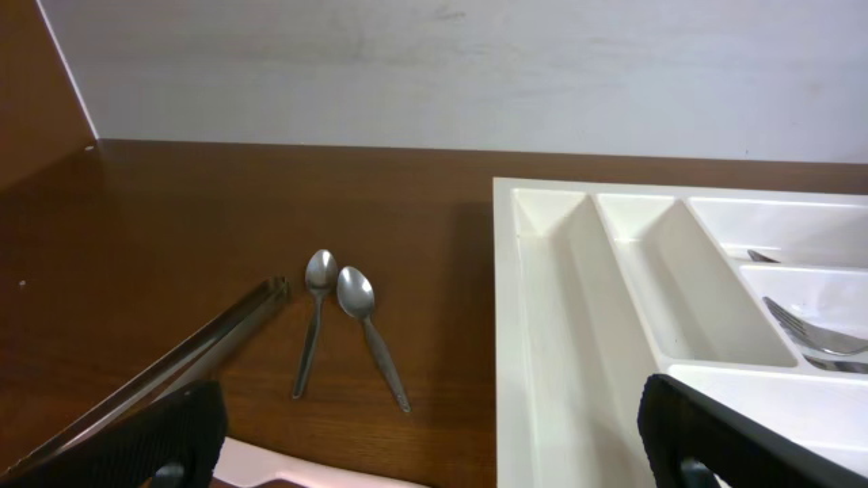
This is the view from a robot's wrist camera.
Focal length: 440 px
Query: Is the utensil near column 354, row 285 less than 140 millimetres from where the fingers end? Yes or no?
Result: no
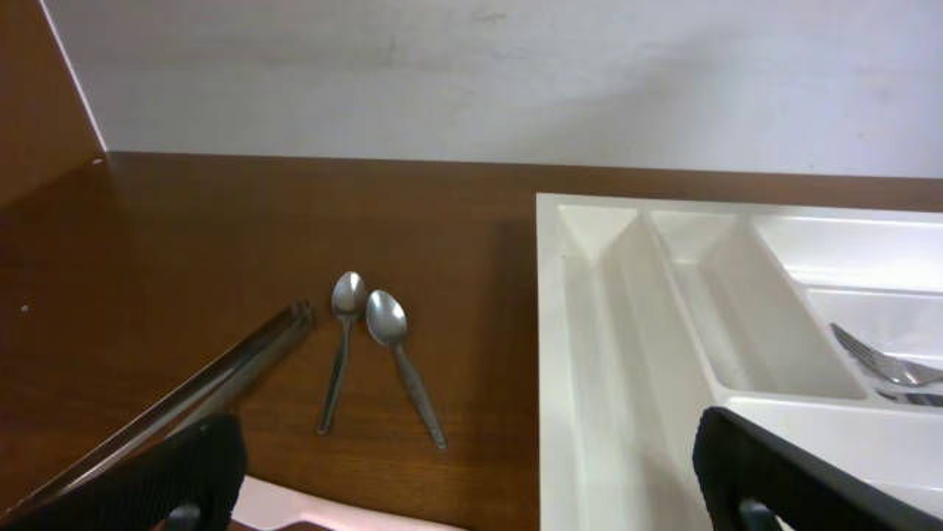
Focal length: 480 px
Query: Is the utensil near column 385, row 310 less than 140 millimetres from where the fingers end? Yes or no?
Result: no
